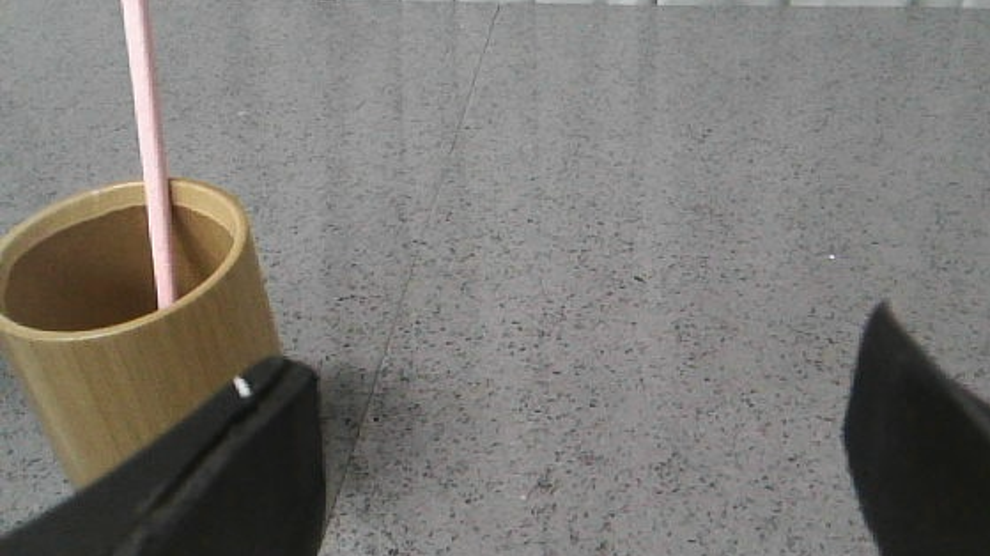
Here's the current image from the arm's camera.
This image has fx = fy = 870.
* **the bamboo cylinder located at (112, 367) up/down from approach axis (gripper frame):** 0.075 m down
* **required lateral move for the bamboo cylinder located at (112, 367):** left
